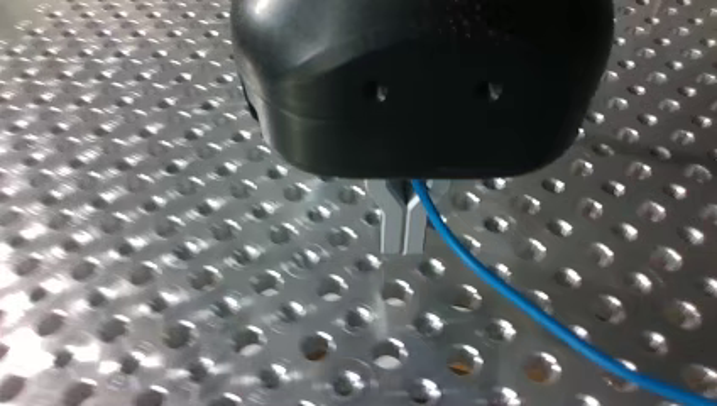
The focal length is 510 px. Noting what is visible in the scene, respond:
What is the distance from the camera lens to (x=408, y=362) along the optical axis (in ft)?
0.46

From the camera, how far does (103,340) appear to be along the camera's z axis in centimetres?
14.9

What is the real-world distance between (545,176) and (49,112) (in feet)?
0.70

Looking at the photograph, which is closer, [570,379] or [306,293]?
[570,379]

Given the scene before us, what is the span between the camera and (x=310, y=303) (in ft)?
0.50

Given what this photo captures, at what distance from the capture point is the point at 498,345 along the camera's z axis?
0.463 feet

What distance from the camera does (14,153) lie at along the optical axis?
0.21 metres

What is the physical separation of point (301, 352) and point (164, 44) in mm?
193

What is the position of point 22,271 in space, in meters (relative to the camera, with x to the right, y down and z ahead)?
(-0.111, 0.017, 0.168)

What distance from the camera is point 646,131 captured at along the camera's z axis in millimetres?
198

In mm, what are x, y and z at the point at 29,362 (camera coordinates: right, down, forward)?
(-94, 41, 145)

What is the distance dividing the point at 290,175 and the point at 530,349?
4.07 inches

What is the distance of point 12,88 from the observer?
0.24m

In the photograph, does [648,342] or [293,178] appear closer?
[648,342]

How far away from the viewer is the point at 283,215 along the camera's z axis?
7.03 inches

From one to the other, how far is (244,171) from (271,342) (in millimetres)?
75

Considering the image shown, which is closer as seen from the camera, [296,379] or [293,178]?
[296,379]
